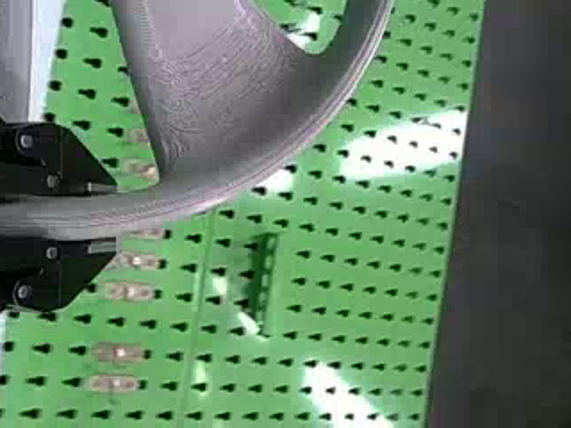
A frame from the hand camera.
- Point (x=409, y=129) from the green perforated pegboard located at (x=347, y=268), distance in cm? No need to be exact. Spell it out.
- thirty-one centimetres
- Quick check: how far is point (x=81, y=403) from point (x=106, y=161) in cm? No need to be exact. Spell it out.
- thirty-eight centimetres
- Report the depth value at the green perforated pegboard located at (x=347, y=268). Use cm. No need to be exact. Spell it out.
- seventy-three centimetres
